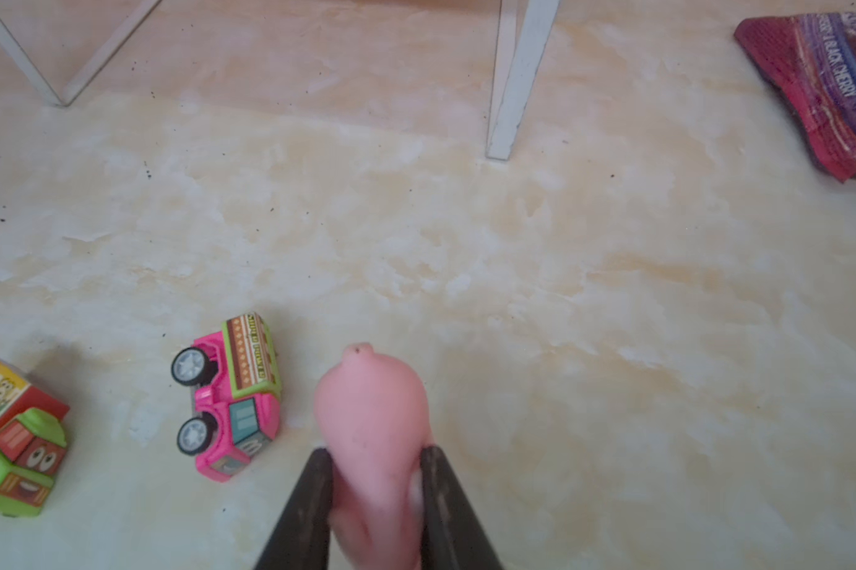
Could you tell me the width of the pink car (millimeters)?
approx. 30 millimeters
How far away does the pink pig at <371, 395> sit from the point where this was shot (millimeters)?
approx. 88 millimeters
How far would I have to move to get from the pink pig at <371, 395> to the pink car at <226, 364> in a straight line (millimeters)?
approx. 88 millimeters
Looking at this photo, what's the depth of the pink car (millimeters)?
approx. 155 millimeters
